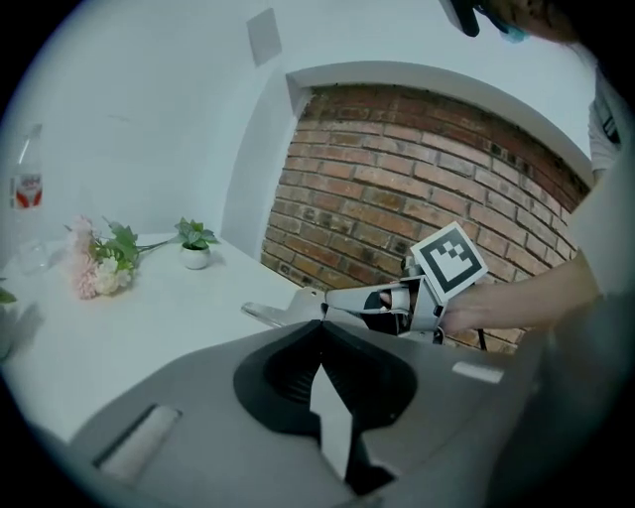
Question: Report the depth value at pixel (312, 296). Answer in centimeters.
Answer: approx. 22.2cm

Question: Pixel (386, 134) vs pixel (238, 329): how much deeper into the scene is the first? Answer in centimeters.
Answer: approx. 21.2cm

Question: Is pixel (204, 280) nearer to the camera than pixel (320, 254), or the other way round?
Answer: pixel (204, 280)

Question: Given 70cm, is pixel (414, 156) nearer the camera than that? Yes or no?
Answer: yes

Question: Depth to pixel (446, 199), please. Answer in centimeters.
Answer: approx. 33.6cm

